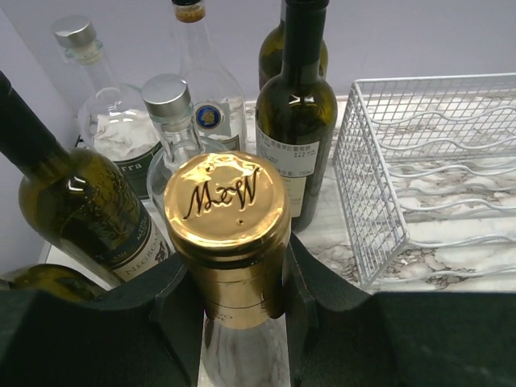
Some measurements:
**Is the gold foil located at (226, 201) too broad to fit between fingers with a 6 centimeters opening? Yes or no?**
No.

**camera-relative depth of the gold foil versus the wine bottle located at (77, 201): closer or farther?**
Closer.

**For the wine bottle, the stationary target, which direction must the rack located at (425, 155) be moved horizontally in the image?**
Left.

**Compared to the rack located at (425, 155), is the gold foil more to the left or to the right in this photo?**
Left.

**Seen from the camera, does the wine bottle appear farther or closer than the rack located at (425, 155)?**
Closer.

